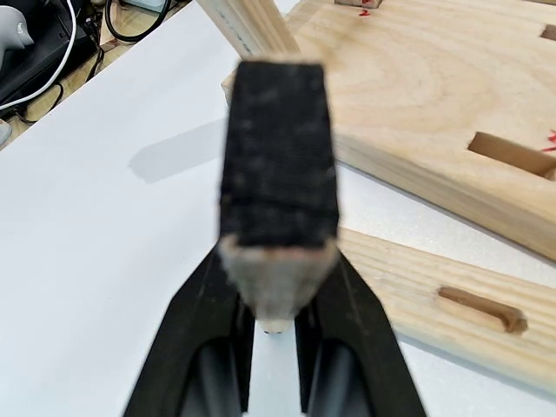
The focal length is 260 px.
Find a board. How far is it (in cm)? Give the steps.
Pixel: (491, 314)
Endpoints: (437, 347), (462, 263)
Apparent span = √((462 − 437)² + (347 − 263)²) = 88 px
Actual span ≈ 3.9 cm
Depth = focal length × actual span ÷ apparent span = 260 × 3.9 ÷ 88 = 11.5 cm
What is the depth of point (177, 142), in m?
0.227
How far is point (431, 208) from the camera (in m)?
0.143
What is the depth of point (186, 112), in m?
0.241
